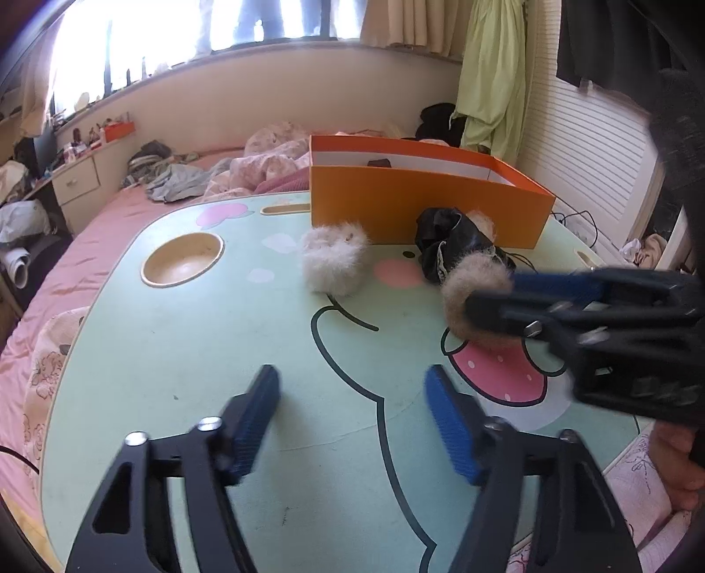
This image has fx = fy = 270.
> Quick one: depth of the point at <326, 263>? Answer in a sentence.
The point at <326, 263> is at a depth of 15.6 cm.
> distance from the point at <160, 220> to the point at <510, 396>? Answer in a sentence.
Going straight from the point at <160, 220> to the point at <510, 396> covers 36.5 cm.
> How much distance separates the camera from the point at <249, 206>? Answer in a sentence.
In camera coordinates, the point at <249, 206> has a depth of 26.8 cm.
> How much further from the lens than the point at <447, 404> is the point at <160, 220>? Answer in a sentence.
Depth-wise, the point at <160, 220> exceeds the point at <447, 404> by 16.1 cm.
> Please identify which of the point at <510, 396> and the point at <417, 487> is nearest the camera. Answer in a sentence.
Between the point at <510, 396> and the point at <417, 487>, the one more in the foreground is the point at <417, 487>.
